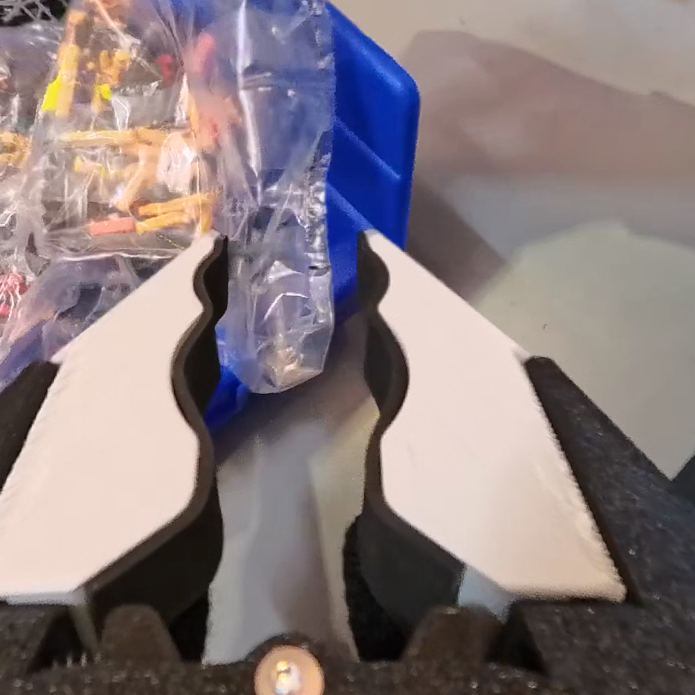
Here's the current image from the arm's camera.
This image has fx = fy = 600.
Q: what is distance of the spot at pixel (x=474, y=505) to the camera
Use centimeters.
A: approximately 7.4 cm
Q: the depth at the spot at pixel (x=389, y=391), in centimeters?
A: approximately 10.4 cm
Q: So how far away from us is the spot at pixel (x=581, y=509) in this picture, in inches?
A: approximately 2.9 in
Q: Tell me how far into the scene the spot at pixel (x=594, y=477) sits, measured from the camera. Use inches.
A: approximately 3.1 in
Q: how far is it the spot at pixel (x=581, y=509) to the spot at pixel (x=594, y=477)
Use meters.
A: approximately 0.006 m
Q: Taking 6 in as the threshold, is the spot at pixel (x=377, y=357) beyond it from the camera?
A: no
